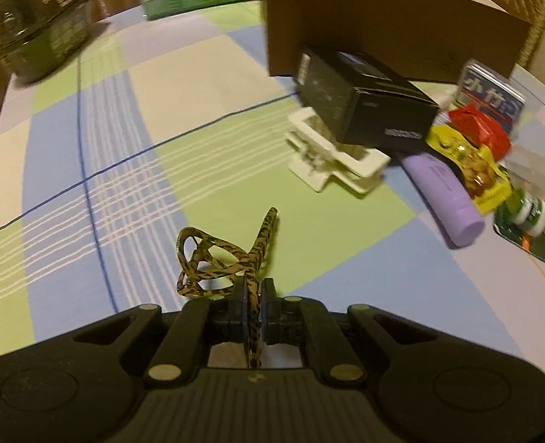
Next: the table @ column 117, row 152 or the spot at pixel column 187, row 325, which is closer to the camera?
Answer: The spot at pixel column 187, row 325.
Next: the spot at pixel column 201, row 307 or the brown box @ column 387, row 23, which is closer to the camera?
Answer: The spot at pixel column 201, row 307.
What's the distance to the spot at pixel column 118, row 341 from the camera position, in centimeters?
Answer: 6.8 cm.
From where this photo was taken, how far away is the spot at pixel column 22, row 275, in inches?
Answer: 7.1 in.
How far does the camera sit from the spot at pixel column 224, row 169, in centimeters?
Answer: 23.6 cm.
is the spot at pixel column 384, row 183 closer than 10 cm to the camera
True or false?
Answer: False.
